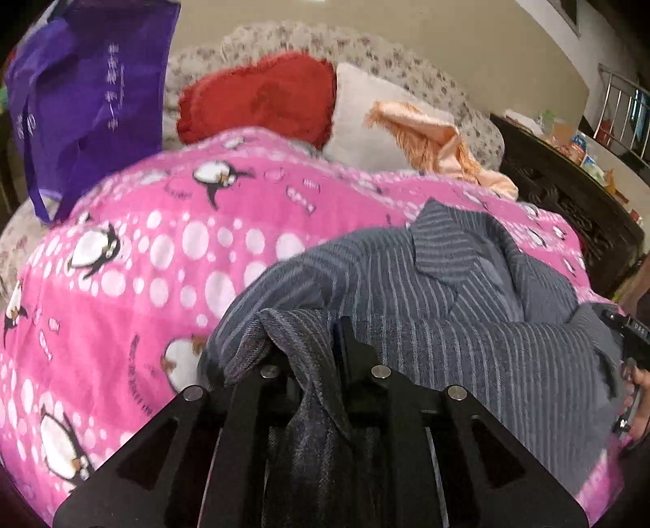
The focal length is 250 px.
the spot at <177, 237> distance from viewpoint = 13.3 centimetres
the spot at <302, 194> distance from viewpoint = 17.3 centimetres
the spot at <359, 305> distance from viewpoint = 13.2 centimetres
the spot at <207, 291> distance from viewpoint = 12.8 centimetres
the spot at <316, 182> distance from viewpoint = 18.6 centimetres
